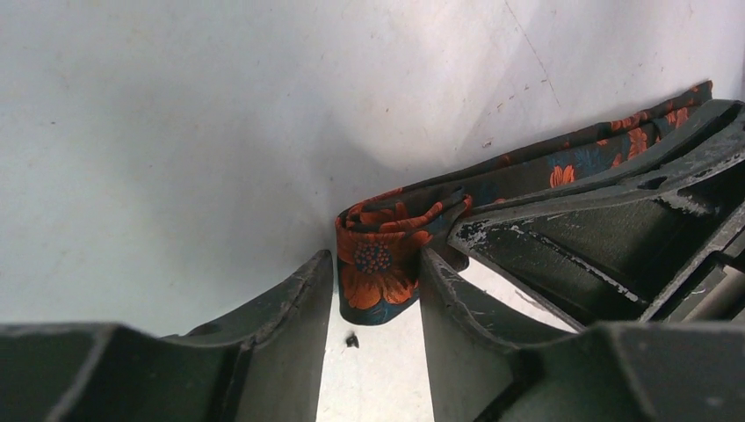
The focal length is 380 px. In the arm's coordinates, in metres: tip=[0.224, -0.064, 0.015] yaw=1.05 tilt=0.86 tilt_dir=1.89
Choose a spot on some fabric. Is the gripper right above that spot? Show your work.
Fabric: at (399, 221)
Going straight down, the gripper lands at: (368, 256)
Gap right in the picture: about 0.009 m
Gap up in the picture: about 0.015 m
Picture right, in the arm's axes = (cos(yaw), sin(yaw)) = (cos(1.05), sin(1.05)) = (0.498, 0.867)
Picture up, in the arm's axes = (-sin(yaw), cos(yaw)) = (-0.867, 0.498)
Move = gap right * picture right + gap up * picture up = 0.009 * (0.498, 0.867) + 0.015 * (-0.867, 0.498) = (-0.009, 0.015) m
New position = tip + move = (0.224, -0.064) + (-0.009, 0.015) = (0.215, -0.049) m
Distance to move = sqrt((-0.009)^2 + 0.015^2) = 0.017 m
Lined up (within 0.02 m)? 0.017 < 0.02, so yes
